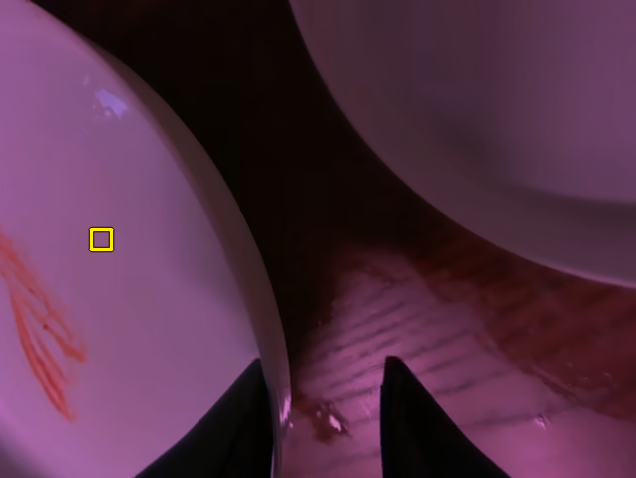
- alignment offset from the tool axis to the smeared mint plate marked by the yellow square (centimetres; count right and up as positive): -6.6, 1.7
